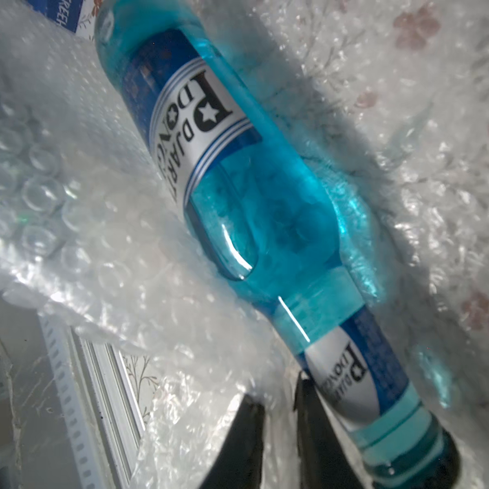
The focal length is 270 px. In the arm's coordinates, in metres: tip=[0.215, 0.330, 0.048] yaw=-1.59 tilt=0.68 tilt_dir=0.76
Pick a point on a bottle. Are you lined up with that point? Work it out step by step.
Bottle: at (250, 201)
Going straight down, the gripper lands at: (287, 395)
Gap right in the image: about -0.007 m
Gap up in the image: about 0.063 m
Image right, in the arm's axes = (cos(yaw), sin(yaw)) = (cos(-1.59), sin(-1.59)) = (-0.019, -1.000)
Image up, in the arm's axes = (-sin(yaw), cos(yaw)) = (1.000, -0.019)
Move = gap right * image right + gap up * image up = -0.007 * (-0.019, -1.000) + 0.063 * (1.000, -0.019) = (0.063, 0.006) m
Goal = tip + move = (0.215, 0.330) + (0.063, 0.006) = (0.278, 0.336) m
Distance to move = sqrt(0.063^2 + 0.006^2) = 0.063 m
Lined up (within 0.02 m)? 0.063 >= 0.02, so no
